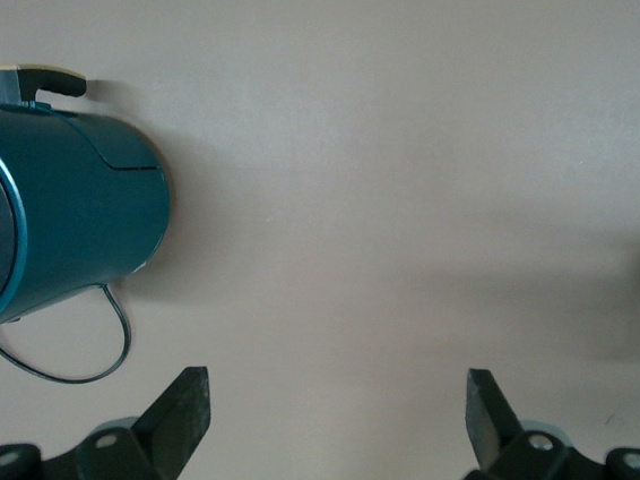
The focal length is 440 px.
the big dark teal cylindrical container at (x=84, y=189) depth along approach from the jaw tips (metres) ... 0.281
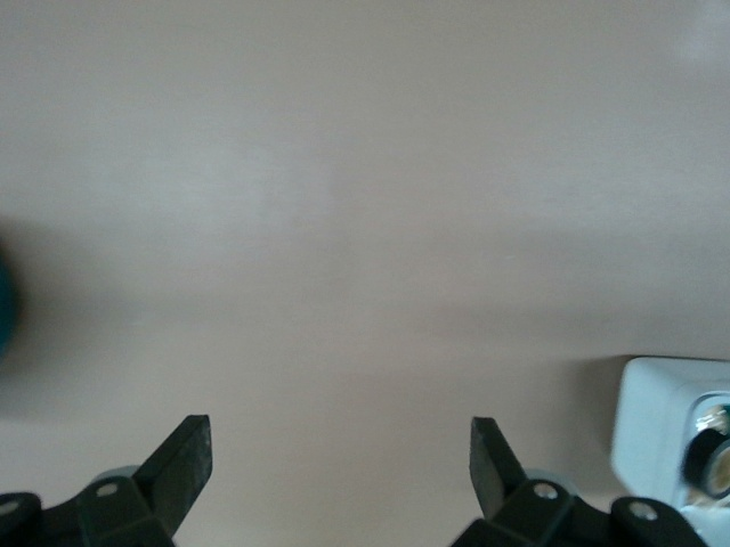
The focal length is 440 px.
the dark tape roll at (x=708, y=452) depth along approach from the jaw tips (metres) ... 0.195
